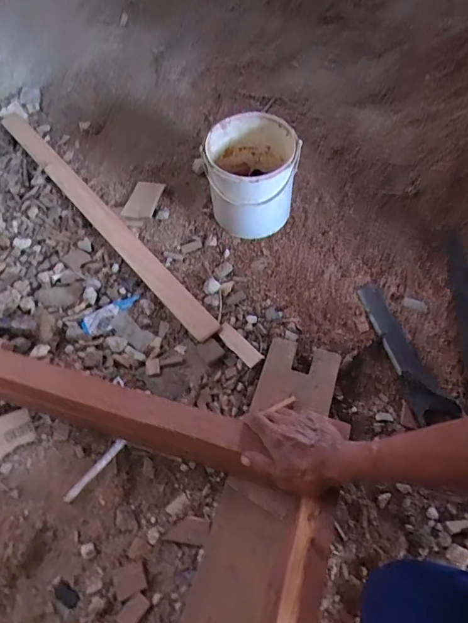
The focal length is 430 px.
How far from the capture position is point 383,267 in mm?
932

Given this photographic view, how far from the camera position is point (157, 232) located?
0.98 meters

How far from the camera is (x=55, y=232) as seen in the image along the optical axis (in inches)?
39.45

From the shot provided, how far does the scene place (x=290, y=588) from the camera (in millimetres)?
503

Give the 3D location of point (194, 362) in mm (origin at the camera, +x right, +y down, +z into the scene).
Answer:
(-75, 97, 813)

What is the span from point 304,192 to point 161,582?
825mm

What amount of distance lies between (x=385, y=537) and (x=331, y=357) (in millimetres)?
298

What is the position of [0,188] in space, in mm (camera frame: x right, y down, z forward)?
(-594, -312, 1093)

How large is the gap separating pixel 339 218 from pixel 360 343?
0.32m

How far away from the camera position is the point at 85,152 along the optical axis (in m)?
1.13

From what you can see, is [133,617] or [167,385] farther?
[167,385]

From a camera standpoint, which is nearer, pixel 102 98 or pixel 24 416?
pixel 24 416

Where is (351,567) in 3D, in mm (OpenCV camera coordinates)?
(179, 390, 655)

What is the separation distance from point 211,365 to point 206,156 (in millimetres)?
401

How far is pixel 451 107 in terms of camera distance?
1027 mm

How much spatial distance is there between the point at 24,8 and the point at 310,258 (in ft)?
4.45

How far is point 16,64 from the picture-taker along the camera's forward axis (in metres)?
1.32

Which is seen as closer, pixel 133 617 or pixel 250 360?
pixel 133 617

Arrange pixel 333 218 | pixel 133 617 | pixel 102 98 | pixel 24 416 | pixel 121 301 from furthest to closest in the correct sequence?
pixel 102 98 → pixel 333 218 → pixel 121 301 → pixel 24 416 → pixel 133 617

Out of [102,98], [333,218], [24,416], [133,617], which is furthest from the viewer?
[102,98]

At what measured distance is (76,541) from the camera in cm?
66.0

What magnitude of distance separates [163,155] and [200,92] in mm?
246

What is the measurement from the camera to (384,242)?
38.30 inches
